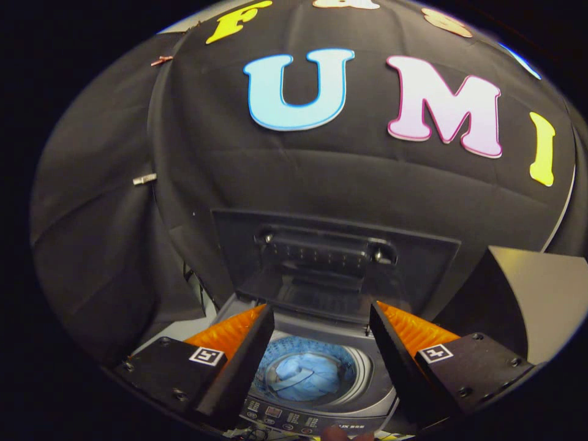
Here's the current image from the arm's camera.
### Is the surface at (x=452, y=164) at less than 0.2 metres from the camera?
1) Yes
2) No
2

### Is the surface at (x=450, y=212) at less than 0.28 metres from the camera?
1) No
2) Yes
1

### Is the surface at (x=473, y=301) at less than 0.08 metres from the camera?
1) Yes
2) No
2

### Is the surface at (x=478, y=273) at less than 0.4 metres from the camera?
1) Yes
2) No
1

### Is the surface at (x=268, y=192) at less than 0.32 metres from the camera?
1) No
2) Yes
1

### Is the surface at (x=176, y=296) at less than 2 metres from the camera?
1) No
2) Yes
2

